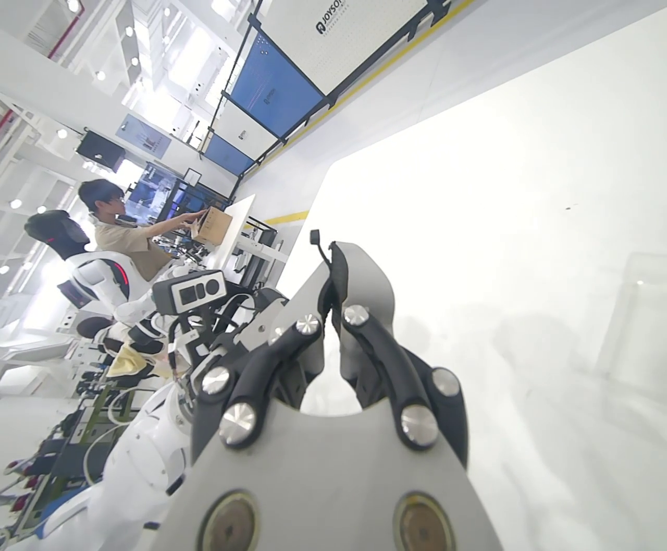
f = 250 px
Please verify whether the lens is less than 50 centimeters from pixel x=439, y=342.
yes
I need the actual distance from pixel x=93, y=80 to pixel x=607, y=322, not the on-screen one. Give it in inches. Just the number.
243.1
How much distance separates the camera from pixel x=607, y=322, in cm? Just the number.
18.7
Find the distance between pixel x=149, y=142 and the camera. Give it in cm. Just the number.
423.5
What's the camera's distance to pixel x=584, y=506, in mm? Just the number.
159
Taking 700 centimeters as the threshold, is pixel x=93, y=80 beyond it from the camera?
no
